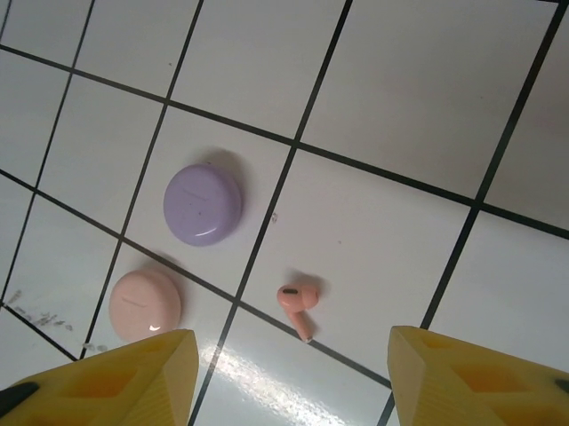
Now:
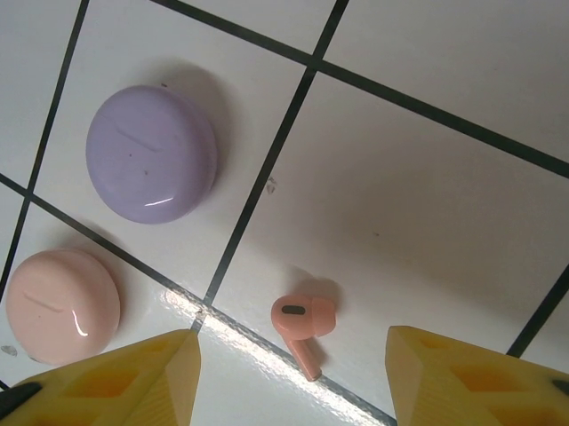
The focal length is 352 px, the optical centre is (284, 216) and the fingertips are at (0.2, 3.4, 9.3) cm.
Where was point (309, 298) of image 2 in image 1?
[301, 285]
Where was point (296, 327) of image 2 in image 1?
[293, 302]
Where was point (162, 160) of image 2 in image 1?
[209, 205]
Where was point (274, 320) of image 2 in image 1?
[278, 299]
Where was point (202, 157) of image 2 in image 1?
[232, 202]
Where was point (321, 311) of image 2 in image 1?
[308, 292]
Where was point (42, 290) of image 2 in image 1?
[133, 294]
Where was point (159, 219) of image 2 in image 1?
[207, 243]
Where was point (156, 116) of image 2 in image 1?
[205, 181]
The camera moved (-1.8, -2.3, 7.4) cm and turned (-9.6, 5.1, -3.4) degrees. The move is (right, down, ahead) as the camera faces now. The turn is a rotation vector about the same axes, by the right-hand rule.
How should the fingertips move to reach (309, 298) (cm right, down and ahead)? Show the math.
Same point in image 1: (301, 285)
Lens distortion: small
Without the rotation = (301, 285) rotated by (9.6, -5.1, 3.4) degrees = (267, 225)
Parallax in y = 225 - 298 = -73 px
Pixels from centre = 225 - 216 = 9 px
Depth = (focal length * move down - pixels from centre * move ahead) / parallax = (352 * (-2.3) - 9 * 7.4) / (-73) = (-809.6 - 66.6) / (-73) = -876.2 / (-73) = 12.0 cm
Right of the camera = (x - centre x) * depth / focal length = (309 - 284) * 12.0 / 352 = 0.9 cm
Down from the camera = (y - centre y) * depth / focal length = (298 - 216) * 12.0 / 352 = 2.8 cm
Offset = (right, down, depth) - fingertips = (0.9, 2.8, 12.0) - (0.2, 3.4, 9.3) = (0.7, -0.6, 2.7) cm
Between the fingers? no
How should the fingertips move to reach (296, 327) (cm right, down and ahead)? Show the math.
Same point in image 1: (293, 302)
Lens distortion: small
Without the rotation = (293, 302) rotated by (9.6, -5.1, 3.4) degrees = (258, 241)
Parallax in y = 241 - 327 = -86 px
Pixels from centre = 241 - 216 = 25 px
Depth = (focal length * move down - pixels from centre * move ahead) / parallax = (352 * (-2.3) - 25 * 7.4) / (-86) = (-809.6 - 185) / (-86) = -994.6 / (-86) = 11.6 cm
Right of the camera = (x - centre x) * depth / focal length = (296 - 284) * 11.6 / 352 = 0.4 cm
Down from the camera = (y - centre y) * depth / focal length = (327 - 216) * 11.6 / 352 = 3.7 cm
Offset = (right, down, depth) - fingertips = (0.4, 3.7, 11.6) - (0.2, 3.4, 9.3) = (0.2, 0.3, 2.3) cm
Between the fingers? no
